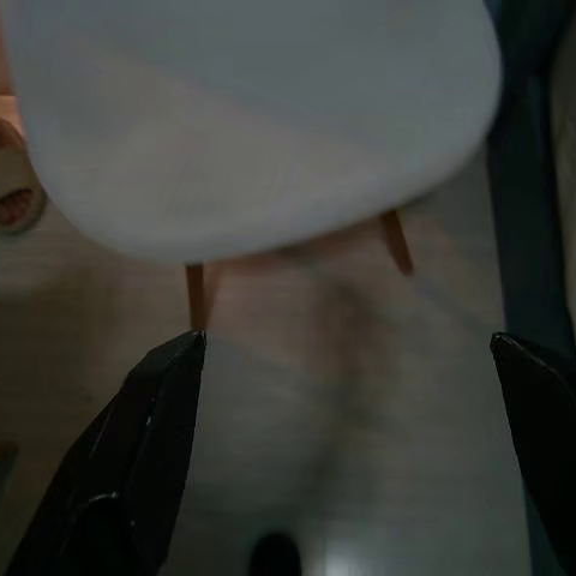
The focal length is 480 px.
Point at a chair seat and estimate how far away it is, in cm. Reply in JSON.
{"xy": [251, 120], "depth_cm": 42.3}
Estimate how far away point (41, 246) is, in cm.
88.8
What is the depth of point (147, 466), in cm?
7.3
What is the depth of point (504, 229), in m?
0.740
